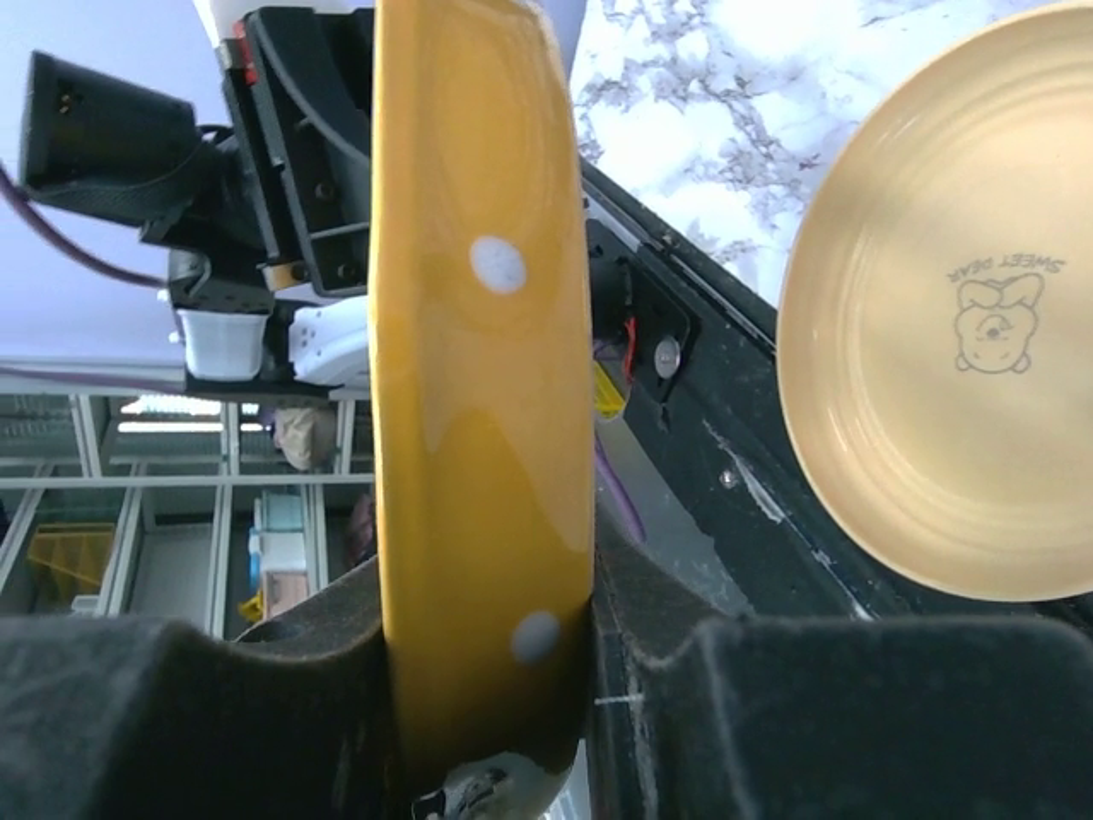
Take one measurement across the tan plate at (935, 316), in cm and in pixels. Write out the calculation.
True size ≈ 19.6 cm
Edges: (935, 62), (935, 586)
Size in the image = 586 - 62 = 524 px
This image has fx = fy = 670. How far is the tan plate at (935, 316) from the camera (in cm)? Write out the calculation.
Distance = focal length · true size / size in the image = 670 · 19.6 / 524 = 25.1 cm
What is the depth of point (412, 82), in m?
0.08
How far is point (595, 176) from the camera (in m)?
0.59
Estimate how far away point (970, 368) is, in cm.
25.7
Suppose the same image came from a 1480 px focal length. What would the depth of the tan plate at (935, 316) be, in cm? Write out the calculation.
Distance = focal length · true size / size in the image = 1480 · 19.6 / 524 = 55.4 cm
